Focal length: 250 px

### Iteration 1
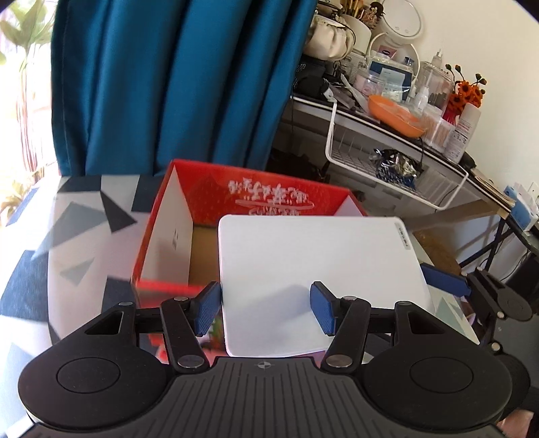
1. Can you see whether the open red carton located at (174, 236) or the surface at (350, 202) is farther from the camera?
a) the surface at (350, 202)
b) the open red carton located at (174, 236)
a
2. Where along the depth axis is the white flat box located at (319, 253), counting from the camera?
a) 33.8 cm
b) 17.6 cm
b
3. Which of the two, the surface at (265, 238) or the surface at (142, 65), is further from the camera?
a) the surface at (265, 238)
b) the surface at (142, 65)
b

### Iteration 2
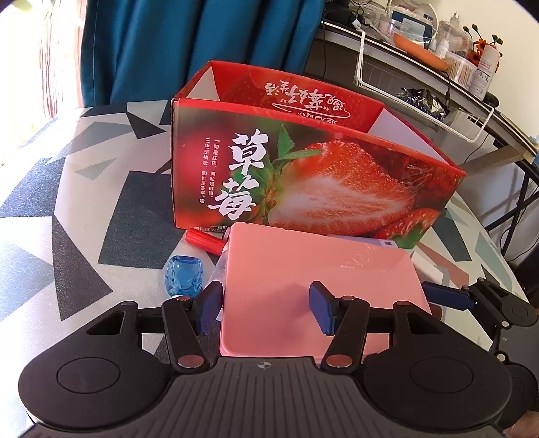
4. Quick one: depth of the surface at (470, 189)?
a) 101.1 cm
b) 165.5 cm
a
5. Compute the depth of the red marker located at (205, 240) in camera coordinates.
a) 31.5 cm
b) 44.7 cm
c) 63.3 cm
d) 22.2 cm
d
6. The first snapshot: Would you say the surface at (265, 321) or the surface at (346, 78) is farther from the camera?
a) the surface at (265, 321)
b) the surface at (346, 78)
b

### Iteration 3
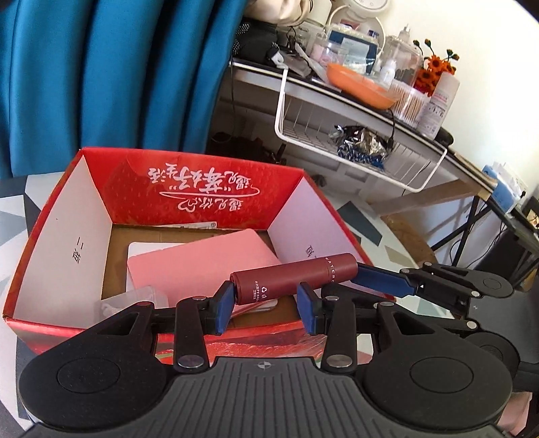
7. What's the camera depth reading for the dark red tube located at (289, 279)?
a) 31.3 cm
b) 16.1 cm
b
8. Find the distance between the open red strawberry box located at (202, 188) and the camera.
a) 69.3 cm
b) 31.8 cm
b

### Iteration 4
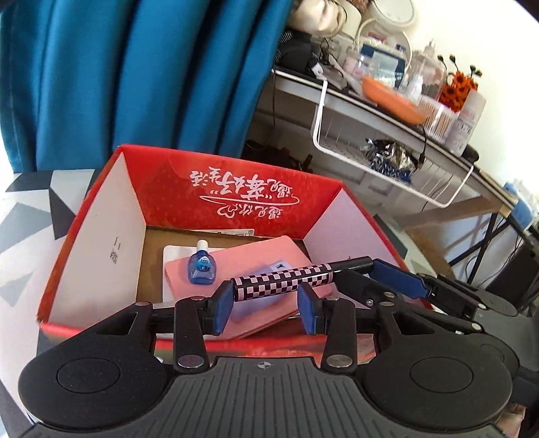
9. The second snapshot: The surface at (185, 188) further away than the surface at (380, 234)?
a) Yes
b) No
b
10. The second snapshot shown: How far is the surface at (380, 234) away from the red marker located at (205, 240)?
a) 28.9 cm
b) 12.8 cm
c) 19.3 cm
c
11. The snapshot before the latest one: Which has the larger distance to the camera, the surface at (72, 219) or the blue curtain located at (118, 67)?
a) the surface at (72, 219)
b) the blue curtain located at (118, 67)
b
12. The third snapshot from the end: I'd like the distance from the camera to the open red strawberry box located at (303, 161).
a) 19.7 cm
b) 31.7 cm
a
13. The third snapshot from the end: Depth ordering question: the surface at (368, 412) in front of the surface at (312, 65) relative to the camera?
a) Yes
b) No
a
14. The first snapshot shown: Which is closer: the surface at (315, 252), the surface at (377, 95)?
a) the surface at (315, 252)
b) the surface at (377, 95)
a
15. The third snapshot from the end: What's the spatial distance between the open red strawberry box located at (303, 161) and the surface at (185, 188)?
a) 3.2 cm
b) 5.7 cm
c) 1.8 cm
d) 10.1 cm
d
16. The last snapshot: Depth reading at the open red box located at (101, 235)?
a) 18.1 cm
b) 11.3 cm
a
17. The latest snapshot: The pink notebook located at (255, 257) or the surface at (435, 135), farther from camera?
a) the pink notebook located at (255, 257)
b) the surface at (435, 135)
b
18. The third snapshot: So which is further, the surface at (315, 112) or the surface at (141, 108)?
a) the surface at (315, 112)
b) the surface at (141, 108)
a
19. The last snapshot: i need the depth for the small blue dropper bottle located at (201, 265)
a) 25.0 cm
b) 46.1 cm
a
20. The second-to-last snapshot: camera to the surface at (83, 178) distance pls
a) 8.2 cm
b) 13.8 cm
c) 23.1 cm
c
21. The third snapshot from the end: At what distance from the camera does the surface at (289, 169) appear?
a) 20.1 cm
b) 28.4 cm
a
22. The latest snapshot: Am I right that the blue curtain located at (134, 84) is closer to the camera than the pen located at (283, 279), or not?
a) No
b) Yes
a
